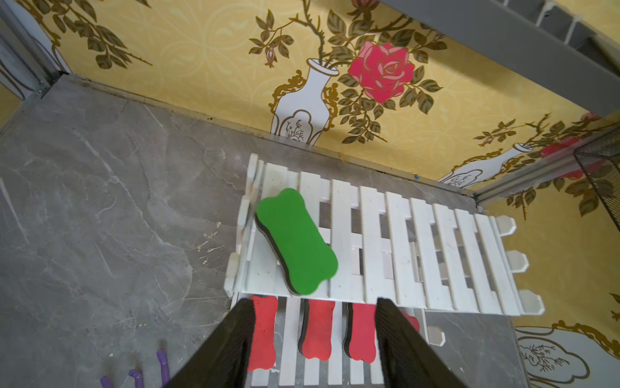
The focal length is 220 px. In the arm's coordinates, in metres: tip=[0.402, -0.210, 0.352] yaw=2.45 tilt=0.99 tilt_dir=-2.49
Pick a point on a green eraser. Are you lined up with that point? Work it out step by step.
Green eraser: pixel (306, 256)
Going straight down, the gripper lands at: (258, 309)
Gap right in the image ~ 0.013 m
Gap up in the image ~ 0.031 m
Image right, in the arm's axes = (cos(yaw), sin(yaw)) = (cos(2.45), sin(2.45)) = (-0.770, 0.638)
Image up, in the arm's axes = (-sin(yaw), cos(yaw)) = (-0.638, -0.770)
Move = gap right * image right + gap up * image up = 0.013 * (-0.770, 0.638) + 0.031 * (-0.638, -0.770) = (-0.030, -0.016) m
New position = tip + move = (0.402, -0.210) + (-0.030, -0.016) = (0.372, -0.226) m
Length of the move = sqrt((-0.030)**2 + (-0.016)**2) = 0.034 m
Lined up (within 0.02 m)? 0.034 >= 0.02, so no
